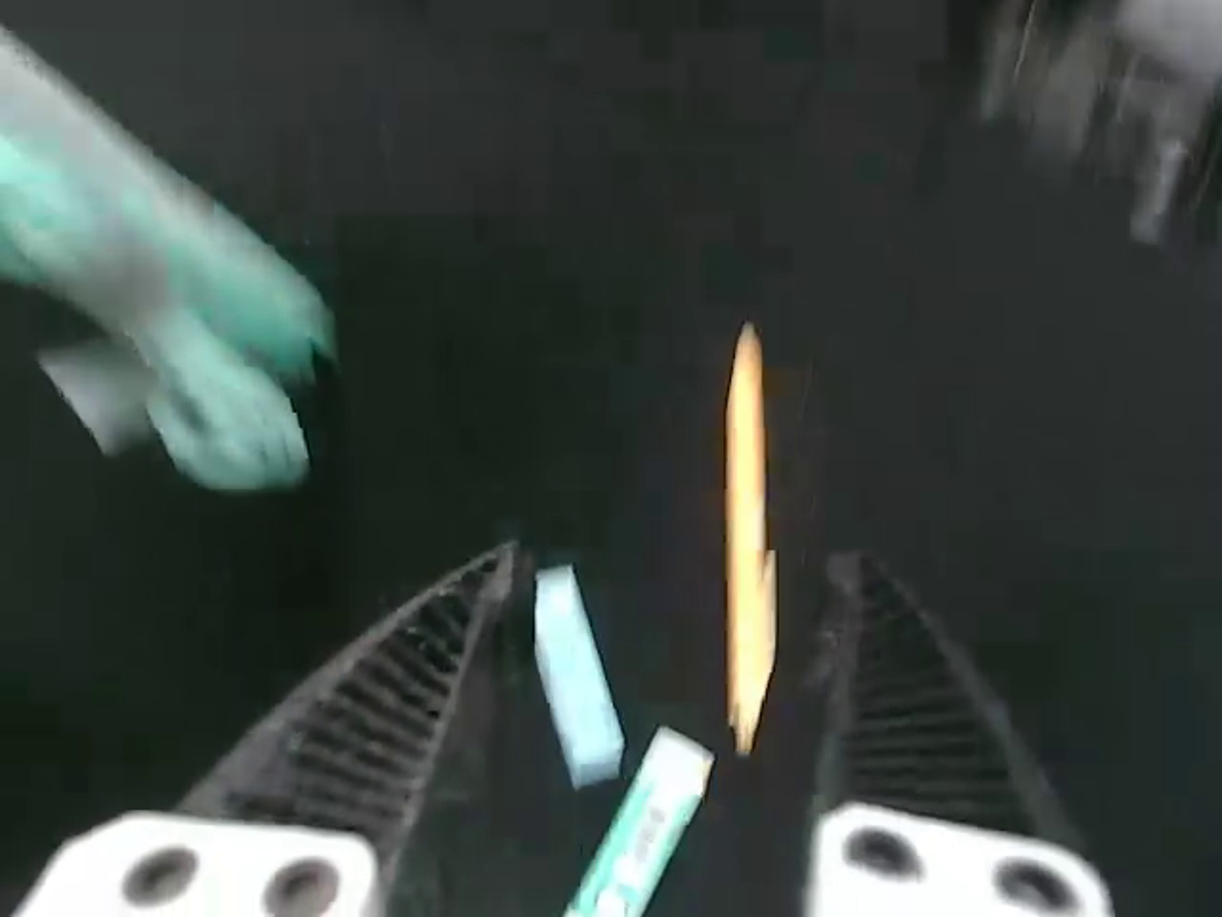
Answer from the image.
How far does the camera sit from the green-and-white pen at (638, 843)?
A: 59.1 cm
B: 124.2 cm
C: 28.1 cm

C

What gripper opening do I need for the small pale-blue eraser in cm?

2.0 cm

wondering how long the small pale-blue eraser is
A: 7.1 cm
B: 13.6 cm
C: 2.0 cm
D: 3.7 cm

A

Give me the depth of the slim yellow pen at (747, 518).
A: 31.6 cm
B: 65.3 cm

A

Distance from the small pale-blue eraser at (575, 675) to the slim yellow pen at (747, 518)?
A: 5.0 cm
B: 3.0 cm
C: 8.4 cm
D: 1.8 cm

C

